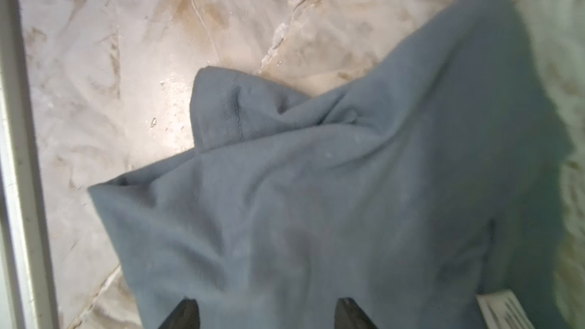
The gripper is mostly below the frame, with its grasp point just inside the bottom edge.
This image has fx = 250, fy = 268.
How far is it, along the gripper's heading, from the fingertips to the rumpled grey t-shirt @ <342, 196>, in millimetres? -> 55 millimetres
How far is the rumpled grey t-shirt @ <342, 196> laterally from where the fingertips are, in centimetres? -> 3.9 centimetres to the right
